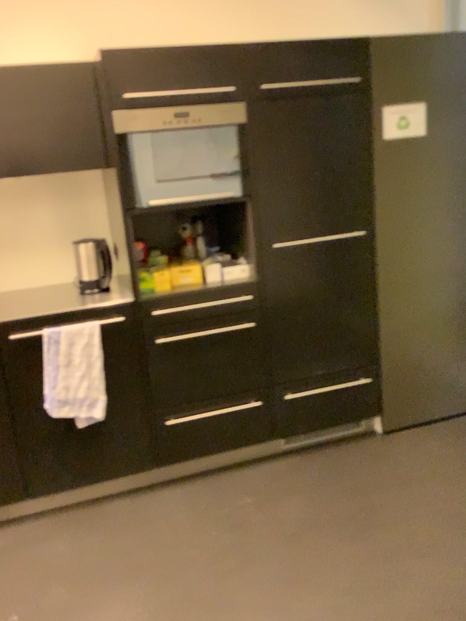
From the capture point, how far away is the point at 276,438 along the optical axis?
2828 millimetres

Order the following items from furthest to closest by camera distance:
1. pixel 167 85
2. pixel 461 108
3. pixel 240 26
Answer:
pixel 240 26 → pixel 461 108 → pixel 167 85

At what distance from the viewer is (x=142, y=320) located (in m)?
2.47

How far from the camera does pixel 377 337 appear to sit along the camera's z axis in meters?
2.84

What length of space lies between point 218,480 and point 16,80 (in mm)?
1913

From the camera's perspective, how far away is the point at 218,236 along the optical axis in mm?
2848

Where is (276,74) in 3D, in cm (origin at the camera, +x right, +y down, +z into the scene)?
(18, -97, 240)

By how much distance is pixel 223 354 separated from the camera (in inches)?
103

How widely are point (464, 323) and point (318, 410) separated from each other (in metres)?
0.86

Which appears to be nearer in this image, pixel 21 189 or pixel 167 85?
pixel 167 85

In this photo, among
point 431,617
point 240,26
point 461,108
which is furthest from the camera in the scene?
point 240,26

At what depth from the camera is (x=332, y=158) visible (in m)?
2.56

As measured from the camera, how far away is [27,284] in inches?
113

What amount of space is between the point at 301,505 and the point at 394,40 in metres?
2.01

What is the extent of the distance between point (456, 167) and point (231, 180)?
1.09 m

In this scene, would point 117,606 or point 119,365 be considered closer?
point 117,606

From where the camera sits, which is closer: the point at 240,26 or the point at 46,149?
the point at 46,149

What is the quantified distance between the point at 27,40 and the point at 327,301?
5.95 ft

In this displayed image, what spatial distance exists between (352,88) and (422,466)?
169 centimetres

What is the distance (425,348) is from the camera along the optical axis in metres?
2.94

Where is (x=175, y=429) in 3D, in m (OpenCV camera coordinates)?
(-0.25, 0.53, 2.64)

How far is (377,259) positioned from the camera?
2.74m

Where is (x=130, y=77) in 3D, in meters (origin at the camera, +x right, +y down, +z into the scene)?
(-0.39, -0.90, 2.24)
